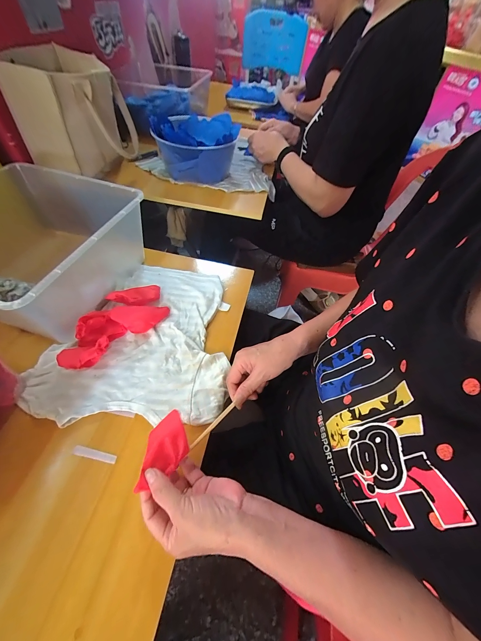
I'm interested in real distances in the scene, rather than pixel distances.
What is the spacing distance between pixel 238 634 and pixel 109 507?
1.945 feet

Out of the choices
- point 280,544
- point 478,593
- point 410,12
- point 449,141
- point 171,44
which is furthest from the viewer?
point 449,141

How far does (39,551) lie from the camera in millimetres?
277

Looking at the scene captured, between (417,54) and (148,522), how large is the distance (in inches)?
33.64

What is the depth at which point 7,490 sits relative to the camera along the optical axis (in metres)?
0.309

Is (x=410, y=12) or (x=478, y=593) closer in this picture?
(x=478, y=593)

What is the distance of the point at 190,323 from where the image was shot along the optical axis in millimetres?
461

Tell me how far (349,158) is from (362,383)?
0.569 m

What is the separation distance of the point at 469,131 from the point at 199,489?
268.2 cm

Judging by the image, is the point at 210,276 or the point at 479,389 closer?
the point at 479,389

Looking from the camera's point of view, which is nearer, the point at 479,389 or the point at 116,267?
the point at 479,389

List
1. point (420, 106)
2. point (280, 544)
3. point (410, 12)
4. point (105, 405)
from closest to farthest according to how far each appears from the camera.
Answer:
point (280, 544) → point (105, 405) → point (410, 12) → point (420, 106)

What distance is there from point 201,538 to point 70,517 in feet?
0.588

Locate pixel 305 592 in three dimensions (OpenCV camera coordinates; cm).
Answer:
(5.9, 24.7, 22.5)

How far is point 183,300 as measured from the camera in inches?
19.53

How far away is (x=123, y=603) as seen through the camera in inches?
10.07

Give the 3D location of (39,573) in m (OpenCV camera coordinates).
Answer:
(-0.217, 0.273, 0.266)

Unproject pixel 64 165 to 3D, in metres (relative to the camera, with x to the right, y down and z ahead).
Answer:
(-0.443, -0.392, 0.624)

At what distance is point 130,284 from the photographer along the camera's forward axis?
0.506 meters

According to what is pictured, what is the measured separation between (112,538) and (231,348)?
288 mm

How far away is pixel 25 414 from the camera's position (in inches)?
13.90

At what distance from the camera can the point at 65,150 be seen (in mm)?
588

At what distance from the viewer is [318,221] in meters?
0.695
